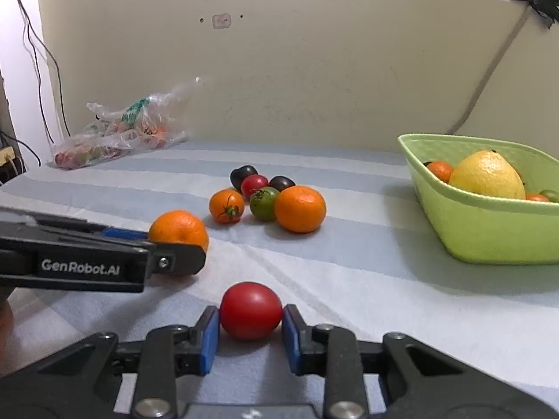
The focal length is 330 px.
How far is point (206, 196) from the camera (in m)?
0.335
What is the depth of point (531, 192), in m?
0.243
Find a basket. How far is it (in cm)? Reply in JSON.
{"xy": [478, 228], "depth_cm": 16.3}
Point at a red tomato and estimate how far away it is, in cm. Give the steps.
Pixel: (251, 310)
Opposite edges: (250, 282), (250, 340)
Size in pixels = 340 − 282 = 58 px
Actual size ≈ 2.6 cm
Distance from the camera = focal length × actual size / size in pixels = 330 × 2.6 / 58 = 14.8 cm
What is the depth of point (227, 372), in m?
0.149
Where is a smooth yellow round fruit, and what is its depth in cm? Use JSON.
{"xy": [483, 172], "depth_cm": 18.2}
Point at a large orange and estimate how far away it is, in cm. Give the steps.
Pixel: (300, 206)
Opposite edges: (274, 209), (326, 209)
Size in pixels = 326 − 274 = 52 px
Actual size ≈ 3.8 cm
Distance from the camera = focal length × actual size / size in pixels = 330 × 3.8 / 52 = 24.1 cm
